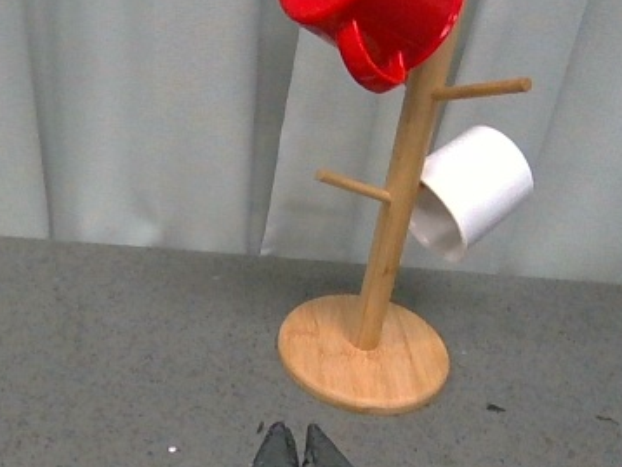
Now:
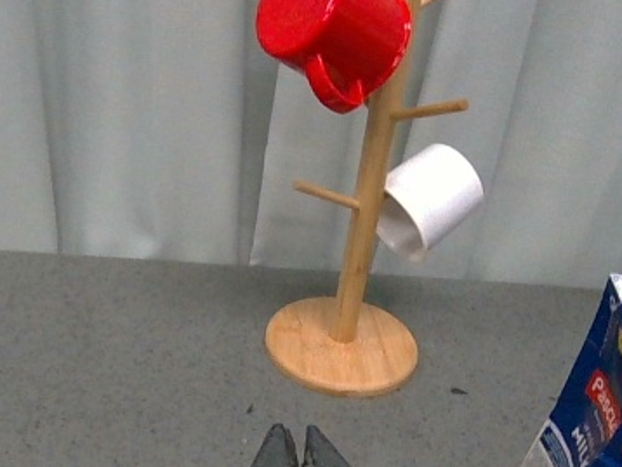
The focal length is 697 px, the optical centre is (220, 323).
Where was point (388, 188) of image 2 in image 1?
[424, 178]
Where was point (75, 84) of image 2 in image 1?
[67, 50]
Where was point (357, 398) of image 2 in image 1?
[381, 415]
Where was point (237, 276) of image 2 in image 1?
[246, 268]
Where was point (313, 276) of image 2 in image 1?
[330, 269]
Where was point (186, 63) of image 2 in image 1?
[193, 28]
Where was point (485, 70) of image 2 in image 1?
[536, 40]
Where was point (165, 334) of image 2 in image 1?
[166, 336]
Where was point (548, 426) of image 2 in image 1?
out of view
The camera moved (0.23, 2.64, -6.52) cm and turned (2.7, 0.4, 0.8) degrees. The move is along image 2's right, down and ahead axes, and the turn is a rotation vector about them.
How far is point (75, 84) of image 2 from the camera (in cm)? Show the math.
Match in image 1: (67, 50)
Lens distortion: small
Corrected for the turn = (67, 50) rotated by (-2.7, -0.4, -0.8) degrees = (61, 89)
Parallax in x = 61 − 75 = -14 px
Pixels from centre = 61 − 220 = -159 px
Depth = (focal length × move right − pixels from centre × move ahead) / parallax = (697 × 0.23 − (-159) × (-6.52)) / (-14) = (160.31 − 1036.68) / (-14) = -876.37 / (-14) = 62.6 cm
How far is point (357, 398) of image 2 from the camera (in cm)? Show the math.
Match in image 1: (381, 415)
Lens distortion: small
Corrected for the turn = (381, 415) rotated by (-2.7, -0.4, -0.8) degrees = (379, 446)
Parallax in y = 446 − 398 = 48 px
Pixels from centre = 446 − 323 = 123 px
Depth = (focal length × move down − pixels from centre × move ahead) / parallax = (697 × 2.64 − 123 × (-6.52)) / 48 = (1840.08 − (-801.96)) / 48 = 2642.04 / 48 = 55.0 cm
